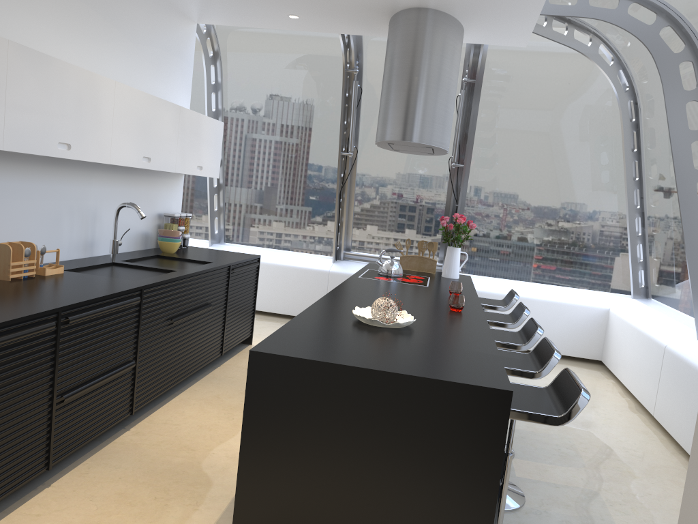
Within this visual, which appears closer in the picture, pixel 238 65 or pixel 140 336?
pixel 140 336

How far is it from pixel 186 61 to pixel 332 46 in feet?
5.46

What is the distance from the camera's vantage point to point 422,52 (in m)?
4.40

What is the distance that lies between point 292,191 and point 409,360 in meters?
4.97

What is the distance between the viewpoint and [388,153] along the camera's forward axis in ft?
22.3

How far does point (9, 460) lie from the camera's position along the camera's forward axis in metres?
2.51

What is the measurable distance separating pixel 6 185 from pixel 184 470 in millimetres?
1878

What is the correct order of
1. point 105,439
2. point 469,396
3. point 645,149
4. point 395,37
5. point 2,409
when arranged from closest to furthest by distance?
point 469,396
point 2,409
point 105,439
point 395,37
point 645,149

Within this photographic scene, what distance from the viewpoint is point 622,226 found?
662cm

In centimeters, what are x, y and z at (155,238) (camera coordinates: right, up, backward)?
(-169, 21, -528)

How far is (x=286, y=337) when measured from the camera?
8.60ft

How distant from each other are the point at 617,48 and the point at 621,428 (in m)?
3.47

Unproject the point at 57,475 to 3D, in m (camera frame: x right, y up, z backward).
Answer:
(-1.41, -1.03, -2.92)

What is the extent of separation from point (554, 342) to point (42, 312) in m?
5.36

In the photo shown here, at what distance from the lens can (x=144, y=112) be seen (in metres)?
4.14

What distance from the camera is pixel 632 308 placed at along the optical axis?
6179mm

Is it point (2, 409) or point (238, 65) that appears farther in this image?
point (238, 65)

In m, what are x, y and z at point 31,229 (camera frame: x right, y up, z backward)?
(-1.93, 0.20, -3.67)

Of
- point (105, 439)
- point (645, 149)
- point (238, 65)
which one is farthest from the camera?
point (238, 65)

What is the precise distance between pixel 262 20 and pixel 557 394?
160 inches

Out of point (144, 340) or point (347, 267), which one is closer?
point (144, 340)

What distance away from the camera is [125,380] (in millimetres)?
3389

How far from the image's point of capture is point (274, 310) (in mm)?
7034
